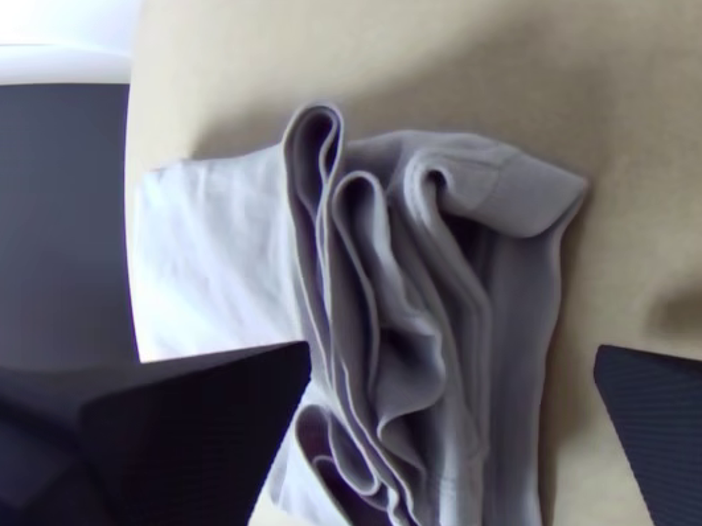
the surface at [313, 13] observed depth - 20 cm
Distance (the surface at [454, 368], the surface at [619, 397]) - 4 cm
dist the surface at [313, 13] to the surface at [623, 398] - 20 cm
closer to camera (the surface at [454, 368] vs the surface at [619, 397]) - The surface at [619, 397]
the surface at [546, 415] camera depth - 13 cm
